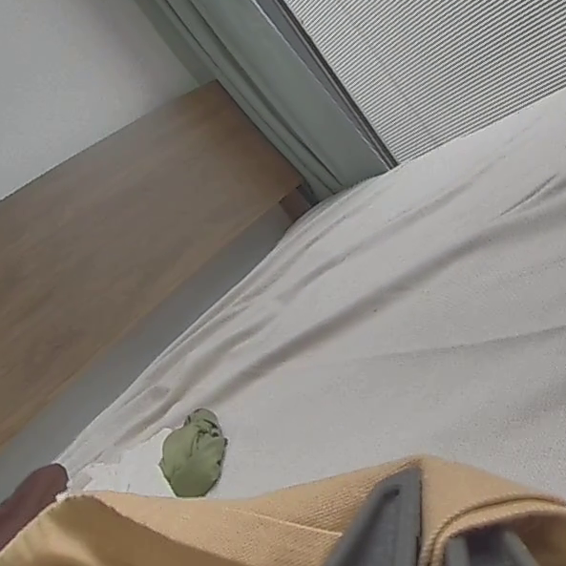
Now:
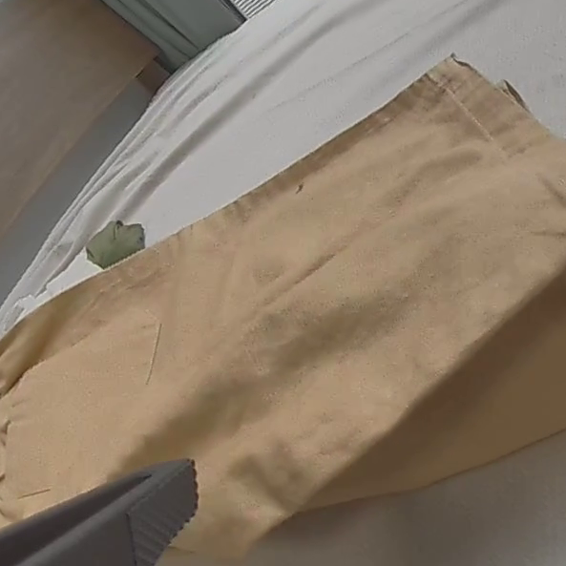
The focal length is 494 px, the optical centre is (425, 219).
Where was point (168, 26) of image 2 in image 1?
[315, 159]
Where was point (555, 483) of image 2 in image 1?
out of view
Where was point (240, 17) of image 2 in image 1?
[386, 160]
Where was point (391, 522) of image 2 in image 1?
out of view
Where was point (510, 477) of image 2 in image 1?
out of view
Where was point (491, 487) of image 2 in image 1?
out of view
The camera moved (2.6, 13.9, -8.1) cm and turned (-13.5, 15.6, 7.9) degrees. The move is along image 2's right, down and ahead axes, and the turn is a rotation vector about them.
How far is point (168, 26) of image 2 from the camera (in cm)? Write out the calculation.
In image 1: (315, 159)
Lens distortion: too large to triangulate
Depth ≈ 120.7 cm
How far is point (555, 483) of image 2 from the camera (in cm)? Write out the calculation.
In image 1: out of view, so can't triangulate
Depth ≈ 12.1 cm
